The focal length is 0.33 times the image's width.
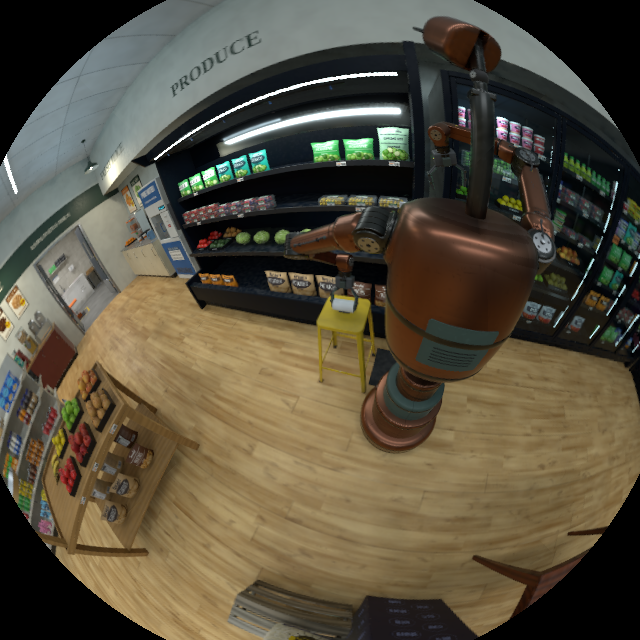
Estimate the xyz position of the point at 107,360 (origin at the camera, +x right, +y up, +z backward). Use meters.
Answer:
(-3.422, -0.652, -2.180)

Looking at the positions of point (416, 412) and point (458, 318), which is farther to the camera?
point (416, 412)

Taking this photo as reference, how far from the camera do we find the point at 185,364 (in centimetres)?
195.8

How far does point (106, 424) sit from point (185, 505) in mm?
895

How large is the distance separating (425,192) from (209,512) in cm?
334.6

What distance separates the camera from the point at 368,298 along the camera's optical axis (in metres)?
1.705

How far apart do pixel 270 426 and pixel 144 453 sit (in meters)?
1.066

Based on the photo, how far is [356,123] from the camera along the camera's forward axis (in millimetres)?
1156

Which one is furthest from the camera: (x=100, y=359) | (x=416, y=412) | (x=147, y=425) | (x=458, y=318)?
(x=100, y=359)

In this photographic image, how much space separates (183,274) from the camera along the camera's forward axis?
10.662ft

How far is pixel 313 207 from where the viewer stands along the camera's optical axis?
1410 mm

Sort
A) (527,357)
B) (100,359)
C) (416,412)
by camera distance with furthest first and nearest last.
(100,359) → (527,357) → (416,412)

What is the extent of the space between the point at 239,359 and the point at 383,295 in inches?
55.91

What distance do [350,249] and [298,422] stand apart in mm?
1309

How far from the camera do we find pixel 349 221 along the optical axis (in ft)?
1.708

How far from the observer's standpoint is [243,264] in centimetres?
258.4

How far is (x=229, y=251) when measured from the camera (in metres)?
1.967

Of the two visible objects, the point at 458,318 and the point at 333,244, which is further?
the point at 333,244

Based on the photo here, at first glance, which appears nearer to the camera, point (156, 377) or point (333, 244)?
point (333, 244)

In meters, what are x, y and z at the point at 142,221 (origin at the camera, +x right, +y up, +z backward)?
(-3.801, 2.109, -3.113)

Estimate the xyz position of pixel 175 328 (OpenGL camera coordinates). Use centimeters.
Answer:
(-192.3, -11.3, -239.7)

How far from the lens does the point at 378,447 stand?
1170 mm

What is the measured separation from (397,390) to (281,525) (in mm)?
1180
